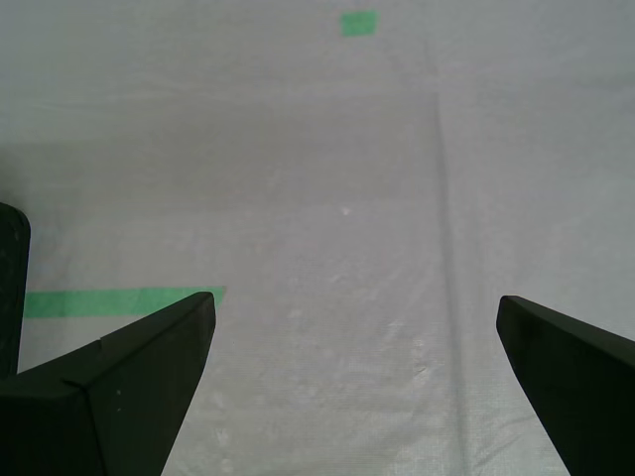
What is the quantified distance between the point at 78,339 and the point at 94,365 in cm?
25.8

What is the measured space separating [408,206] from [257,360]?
0.501ft

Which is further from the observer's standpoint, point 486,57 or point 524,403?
point 486,57

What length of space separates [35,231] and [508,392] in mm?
361

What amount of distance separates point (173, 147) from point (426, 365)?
244 mm

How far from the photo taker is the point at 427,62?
294mm

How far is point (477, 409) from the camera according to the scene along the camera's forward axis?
0.842ft

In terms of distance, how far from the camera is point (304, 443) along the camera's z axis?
0.26m

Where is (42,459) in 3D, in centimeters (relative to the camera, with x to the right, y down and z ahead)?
(-3.7, 2.9, 4.9)

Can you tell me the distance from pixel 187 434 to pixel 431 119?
28.5cm

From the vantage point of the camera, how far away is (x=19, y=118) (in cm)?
29.9

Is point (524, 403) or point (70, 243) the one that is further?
point (70, 243)

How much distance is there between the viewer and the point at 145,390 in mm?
72

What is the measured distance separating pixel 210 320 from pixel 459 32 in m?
0.30

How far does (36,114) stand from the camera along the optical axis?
300 mm

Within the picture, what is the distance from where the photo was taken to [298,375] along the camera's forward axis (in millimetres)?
264

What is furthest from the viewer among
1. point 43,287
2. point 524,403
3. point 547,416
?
point 43,287

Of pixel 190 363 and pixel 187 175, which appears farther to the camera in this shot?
pixel 187 175

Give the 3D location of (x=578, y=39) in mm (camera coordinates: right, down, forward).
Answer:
(196, -155, 293)

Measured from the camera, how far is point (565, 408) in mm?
81

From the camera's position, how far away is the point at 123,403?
0.214 ft

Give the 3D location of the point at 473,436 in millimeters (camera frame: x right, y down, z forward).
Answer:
(99, 131, 254)

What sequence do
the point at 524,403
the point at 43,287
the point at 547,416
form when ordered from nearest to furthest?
the point at 547,416 → the point at 524,403 → the point at 43,287
